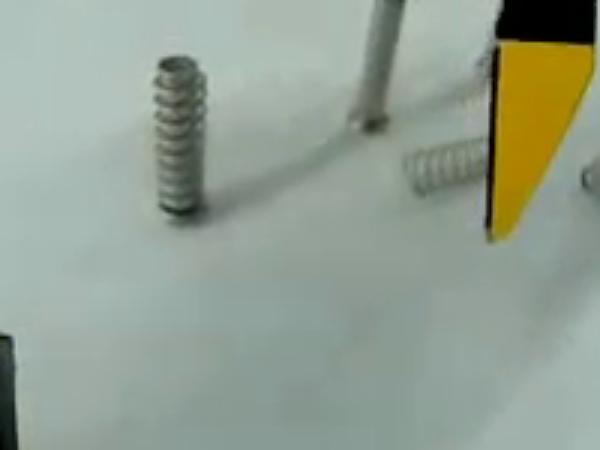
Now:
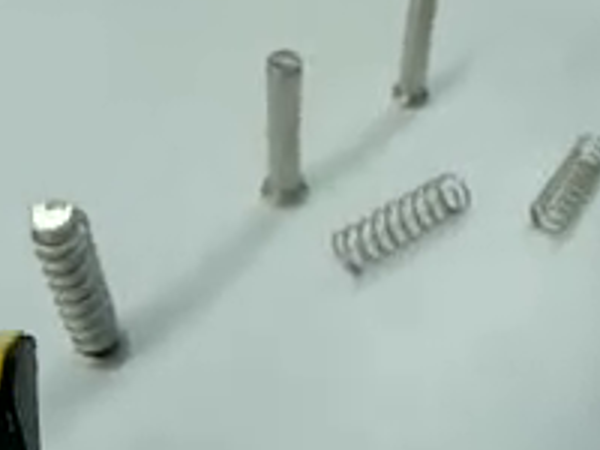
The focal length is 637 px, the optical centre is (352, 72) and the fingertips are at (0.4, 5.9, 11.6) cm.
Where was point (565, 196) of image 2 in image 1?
out of view
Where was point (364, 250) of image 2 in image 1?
[430, 177]
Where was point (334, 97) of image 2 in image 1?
[423, 56]
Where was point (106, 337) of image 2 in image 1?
[191, 198]
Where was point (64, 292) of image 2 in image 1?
[168, 141]
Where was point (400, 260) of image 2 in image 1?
[460, 192]
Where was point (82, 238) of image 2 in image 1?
[198, 91]
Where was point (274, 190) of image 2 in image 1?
[359, 117]
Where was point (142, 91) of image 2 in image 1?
[250, 23]
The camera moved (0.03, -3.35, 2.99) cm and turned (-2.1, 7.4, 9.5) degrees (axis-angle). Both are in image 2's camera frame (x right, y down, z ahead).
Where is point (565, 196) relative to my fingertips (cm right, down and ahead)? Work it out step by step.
In image 1: out of view, so can't triangulate
Depth ≈ 23.4 cm
Right of the camera ≈ 8.3 cm
Down from the camera ≈ 4.8 cm
Offset = (right, down, depth) - fingertips = (8.3, 4.8, 23.4) - (0.4, 5.9, 11.6) = (7.9, -1.1, 11.8) cm
Between the fingers? no
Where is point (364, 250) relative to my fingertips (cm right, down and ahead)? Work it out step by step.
In image 1: (430, 177)
Lens distortion: small
Without the rotation = (430, 177) rotated by (2.1, -7.4, -9.5) degrees = (362, 145)
Disparity in y = 145 - 250 = -105 px
Pixels from centre = 145 - 72 = 73 px
Depth = (focal length · move down - pixels from centre · move ahead) / disparity = (637 · (-3.35) - 73 · 2.99) / (-105) = (-2133.95 - 218.27) / (-105) = -2352.22 / (-105) = 22.4 cm
Right of the camera = (x - centre x) · depth / focal length = (364 - 352) · 22.4 / 637 = 0.4 cm
Down from the camera = (y - centre y) · depth / focal length = (250 - 72) · 22.4 / 637 = 6.3 cm
Offset = (right, down, depth) - fingertips = (0.4, 6.3, 22.4) - (0.4, 5.9, 11.6) = (0.0, 0.4, 10.8) cm
Between the fingers? no
